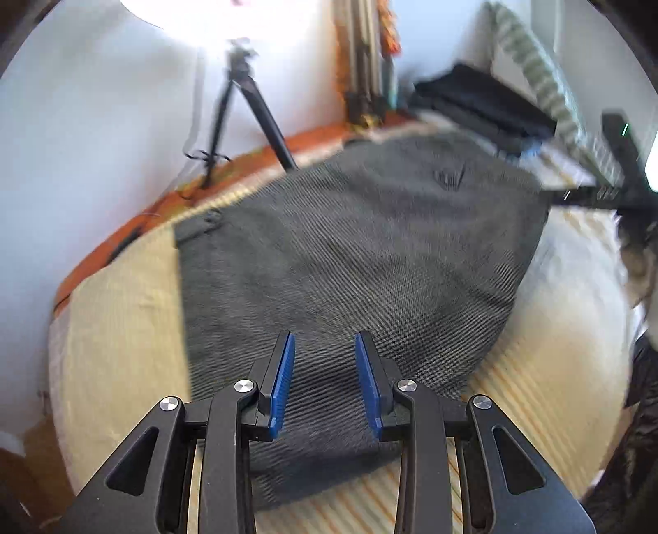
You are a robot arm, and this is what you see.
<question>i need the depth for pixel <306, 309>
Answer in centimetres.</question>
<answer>16.5</answer>
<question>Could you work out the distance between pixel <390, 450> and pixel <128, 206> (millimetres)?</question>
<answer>435</answer>
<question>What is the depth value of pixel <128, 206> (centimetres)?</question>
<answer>29.1</answer>
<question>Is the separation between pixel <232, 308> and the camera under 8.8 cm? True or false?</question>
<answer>false</answer>
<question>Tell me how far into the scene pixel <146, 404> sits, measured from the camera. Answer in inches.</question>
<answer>5.9</answer>
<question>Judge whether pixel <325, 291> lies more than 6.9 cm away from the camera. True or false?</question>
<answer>true</answer>
